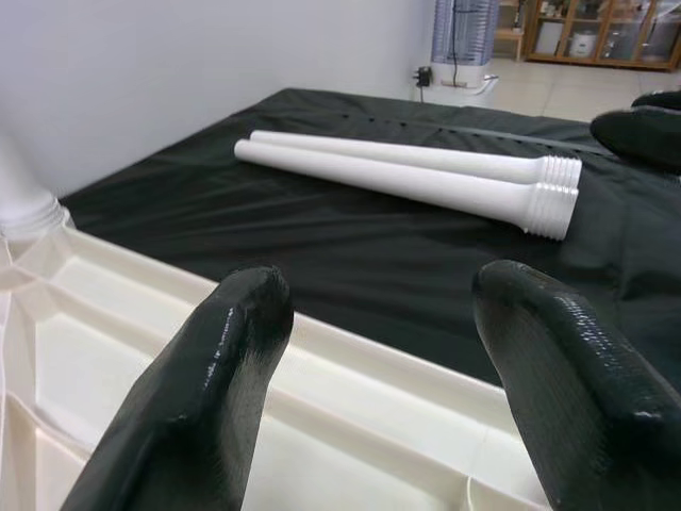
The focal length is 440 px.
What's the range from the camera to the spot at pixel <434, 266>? Relative to the camera, the spot at pixel <434, 266> sits at a depth of 35.7 cm.
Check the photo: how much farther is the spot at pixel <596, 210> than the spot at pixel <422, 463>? The difference in camera distance, the spot at pixel <596, 210> minus the spot at pixel <422, 463>, is 21.4 cm.
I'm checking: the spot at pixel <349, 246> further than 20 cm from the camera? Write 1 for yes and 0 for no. 1
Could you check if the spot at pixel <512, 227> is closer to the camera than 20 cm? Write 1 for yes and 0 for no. 0
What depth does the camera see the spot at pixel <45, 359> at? From where the picture was taken, the spot at pixel <45, 359> is about 28.3 cm away.
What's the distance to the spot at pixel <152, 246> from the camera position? The camera's distance to the spot at pixel <152, 246> comes out to 39.8 cm.
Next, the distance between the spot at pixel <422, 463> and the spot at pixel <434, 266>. Going straight from the spot at pixel <422, 463> to the spot at pixel <434, 266> covers 17.9 cm.
